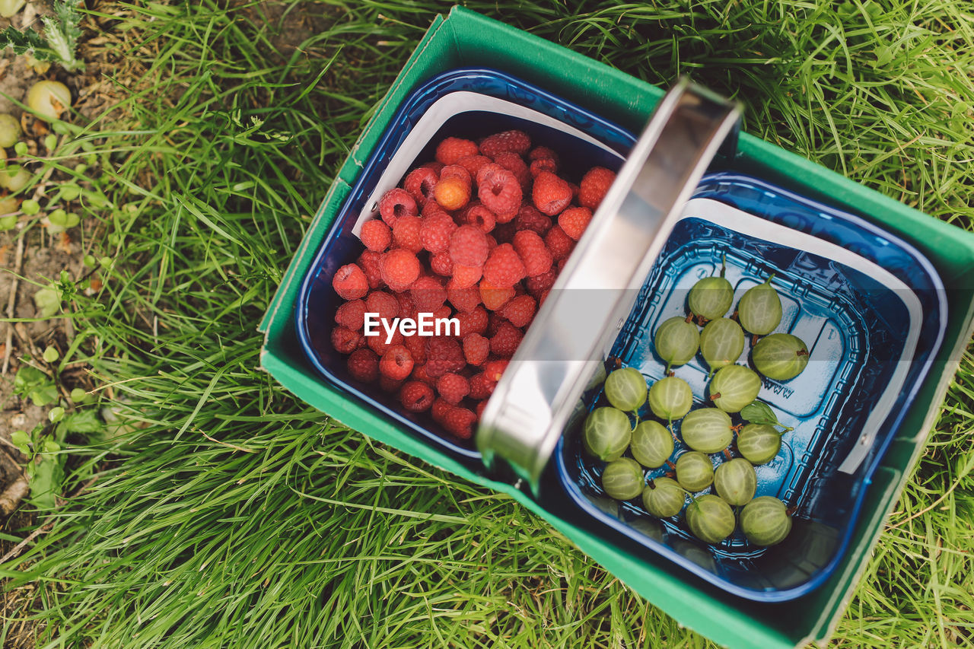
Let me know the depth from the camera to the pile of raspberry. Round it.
11 in
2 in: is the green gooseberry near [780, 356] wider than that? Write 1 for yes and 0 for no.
0
